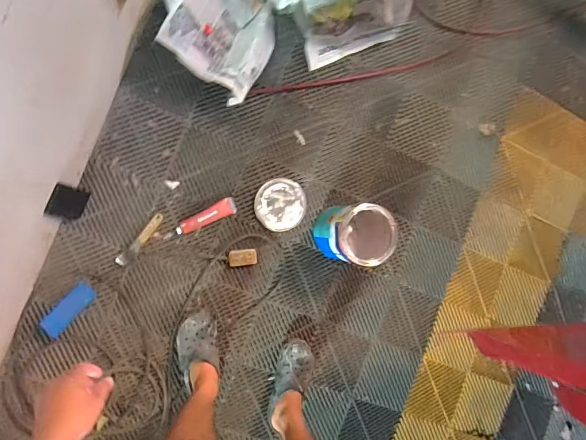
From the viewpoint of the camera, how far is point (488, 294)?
52.67 inches

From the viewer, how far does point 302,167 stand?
3.759 feet

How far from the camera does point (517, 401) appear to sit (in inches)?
53.71

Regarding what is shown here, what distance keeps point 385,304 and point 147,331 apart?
723mm

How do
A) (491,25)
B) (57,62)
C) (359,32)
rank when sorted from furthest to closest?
(491,25)
(359,32)
(57,62)

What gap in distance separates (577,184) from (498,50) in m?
0.516

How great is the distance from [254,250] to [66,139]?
55.7 centimetres

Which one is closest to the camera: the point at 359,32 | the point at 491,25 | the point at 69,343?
the point at 69,343

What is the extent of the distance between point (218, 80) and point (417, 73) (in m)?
0.620

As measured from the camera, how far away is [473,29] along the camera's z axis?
1.189 m

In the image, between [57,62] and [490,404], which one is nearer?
[57,62]

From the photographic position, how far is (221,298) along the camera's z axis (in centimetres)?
110.1

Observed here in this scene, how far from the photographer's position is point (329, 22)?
1.034 m

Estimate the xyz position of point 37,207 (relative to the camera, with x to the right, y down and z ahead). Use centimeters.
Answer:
(-54.1, -2.7, 78.7)

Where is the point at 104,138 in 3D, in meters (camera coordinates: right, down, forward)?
(-0.489, -0.211, 0.976)

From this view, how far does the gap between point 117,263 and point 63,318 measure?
0.190 m

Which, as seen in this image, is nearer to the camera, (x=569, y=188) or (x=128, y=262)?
(x=128, y=262)

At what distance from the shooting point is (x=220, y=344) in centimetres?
110.4

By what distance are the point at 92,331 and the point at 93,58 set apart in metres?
0.672

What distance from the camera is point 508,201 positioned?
1333 millimetres

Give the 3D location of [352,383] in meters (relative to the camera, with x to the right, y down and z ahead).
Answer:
(0.185, 0.515, 1.227)

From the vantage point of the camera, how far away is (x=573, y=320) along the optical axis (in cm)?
143.1

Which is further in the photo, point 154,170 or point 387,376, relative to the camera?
point 387,376
